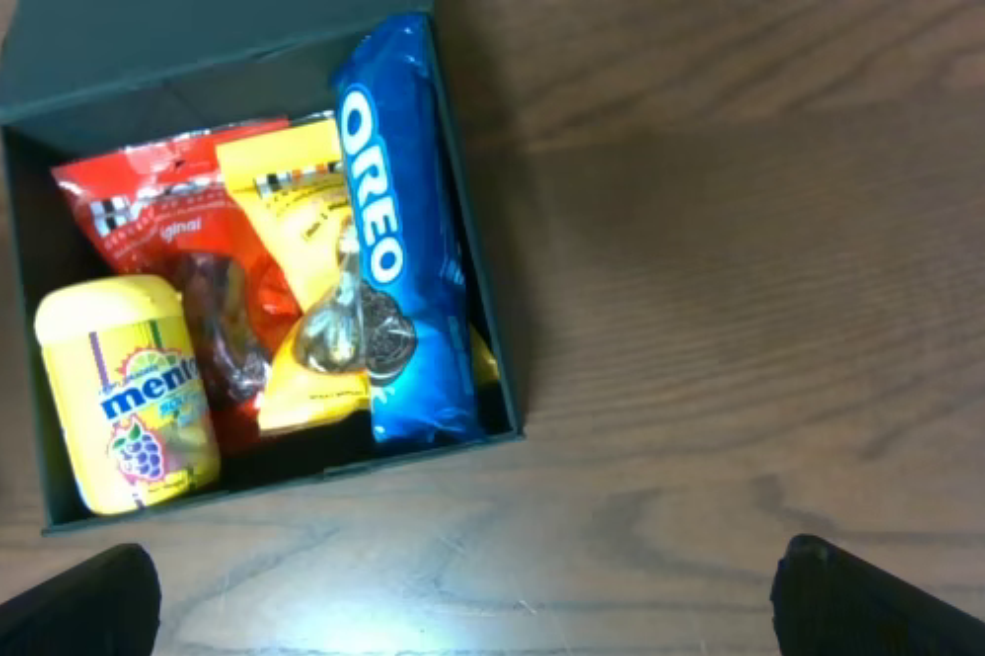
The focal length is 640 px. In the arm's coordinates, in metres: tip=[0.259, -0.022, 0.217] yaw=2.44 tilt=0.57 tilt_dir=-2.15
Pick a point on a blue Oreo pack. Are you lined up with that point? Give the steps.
Blue Oreo pack: pixel (389, 129)
Spot straight below the gripper: (498, 487)
Gap right in the picture ~ -0.041 m
Gap up in the picture ~ 0.145 m
Picture right, in the arm's axes = (cos(yaw), sin(yaw)) = (cos(2.44), sin(2.44)) = (-0.764, 0.645)
Picture up, in the arm's axes = (-sin(yaw), cos(yaw)) = (-0.645, -0.764)
Move = gap right * picture right + gap up * picture up = -0.041 * (-0.764, 0.645) + 0.145 * (-0.645, -0.764) = (-0.062, -0.137) m
Goal = tip + move = (0.259, -0.022) + (-0.062, -0.137) = (0.197, -0.159) m
Length of the move = sqrt((-0.062)**2 + (-0.137)**2) = 0.150 m
Lined up (within 0.02 m)? 0.150 >= 0.02, so no
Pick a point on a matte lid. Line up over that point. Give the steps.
Matte lid: pixel (85, 48)
Spot straight below the gripper: (498, 487)
Gap right in the picture ~ -0.178 m
Gap up in the picture ~ 0.191 m
Picture right, in the arm's axes = (cos(yaw), sin(yaw)) = (cos(2.44), sin(2.44)) = (-0.764, 0.645)
Picture up, in the arm's axes = (-sin(yaw), cos(yaw)) = (-0.645, -0.764)
Move = gap right * picture right + gap up * picture up = -0.178 * (-0.764, 0.645) + 0.191 * (-0.645, -0.764) = (0.013, -0.261) m
Goal = tip + move = (0.259, -0.022) + (0.013, -0.261) = (0.272, -0.283) m
Length of the move = sqrt(0.013**2 + (-0.261)**2) = 0.261 m
Lined up before moving (within 0.02 m)? 0.261 >= 0.02, so no
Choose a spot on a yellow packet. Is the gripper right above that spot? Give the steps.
Yellow packet: pixel (279, 166)
Spot straight below the gripper: (498, 487)
Gap right in the picture ~ -0.101 m
Gap up in the picture ~ 0.149 m
Picture right, in the arm's axes = (cos(yaw), sin(yaw)) = (cos(2.44), sin(2.44)) = (-0.764, 0.645)
Picture up, in the arm's axes = (-sin(yaw), cos(yaw)) = (-0.645, -0.764)
Move = gap right * picture right + gap up * picture up = -0.101 * (-0.764, 0.645) + 0.149 * (-0.645, -0.764) = (-0.019, -0.179) m
Goal = tip + move = (0.259, -0.022) + (-0.019, -0.179) = (0.240, -0.201) m
Length of the move = sqrt((-0.019)**2 + (-0.179)**2) = 0.180 m
Lined up (within 0.02 m)? 0.180 >= 0.02, so no
